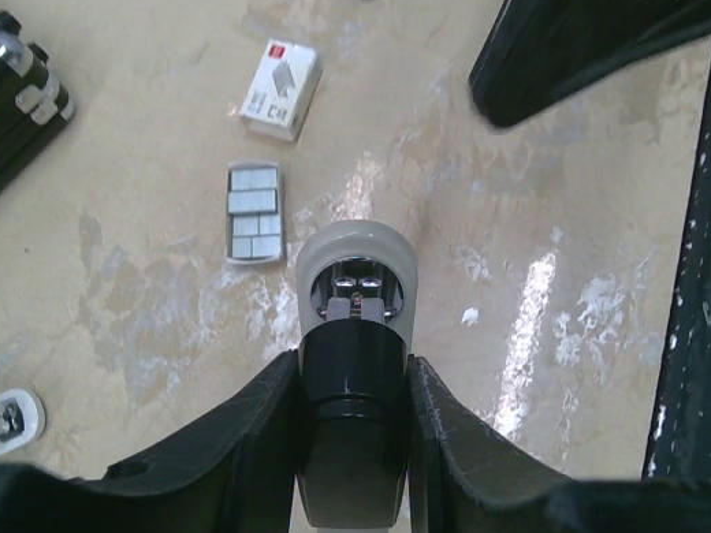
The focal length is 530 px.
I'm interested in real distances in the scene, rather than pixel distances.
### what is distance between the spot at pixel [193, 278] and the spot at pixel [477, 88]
~0.236 m

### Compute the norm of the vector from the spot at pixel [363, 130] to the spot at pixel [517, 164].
About 0.095 m.

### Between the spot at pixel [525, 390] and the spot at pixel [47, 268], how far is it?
Close to 0.274 m.

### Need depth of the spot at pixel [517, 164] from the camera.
I'd say 0.314 m.

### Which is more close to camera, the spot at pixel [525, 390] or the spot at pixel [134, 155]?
The spot at pixel [525, 390] is closer.

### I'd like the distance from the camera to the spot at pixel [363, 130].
Approximately 0.324 m.

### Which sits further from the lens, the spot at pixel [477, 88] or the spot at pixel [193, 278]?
It would be the spot at pixel [193, 278].

